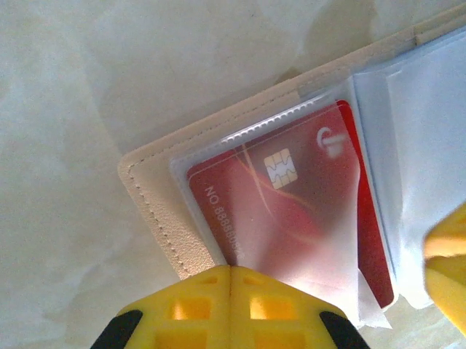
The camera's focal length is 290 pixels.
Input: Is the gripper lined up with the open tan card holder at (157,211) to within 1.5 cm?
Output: no
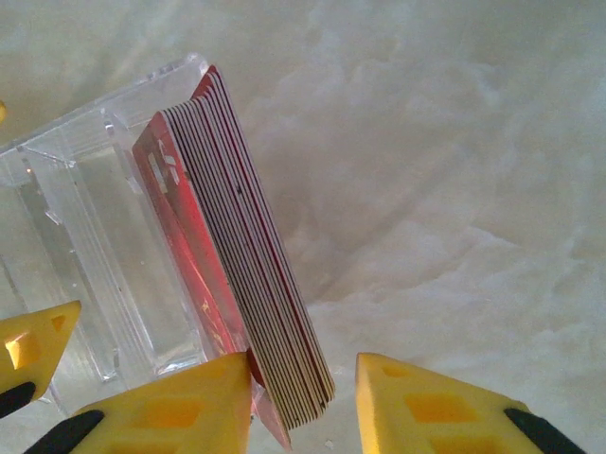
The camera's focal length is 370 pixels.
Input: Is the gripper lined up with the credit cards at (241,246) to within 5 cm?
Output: yes
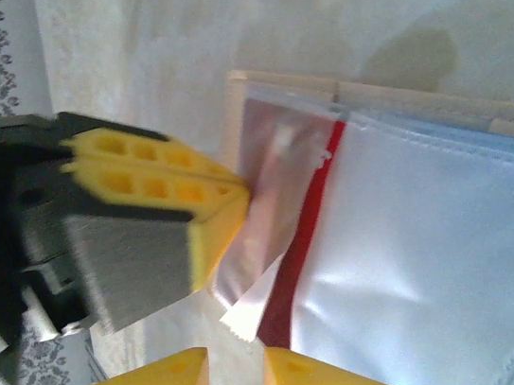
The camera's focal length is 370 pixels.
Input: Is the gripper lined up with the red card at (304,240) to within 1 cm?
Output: no
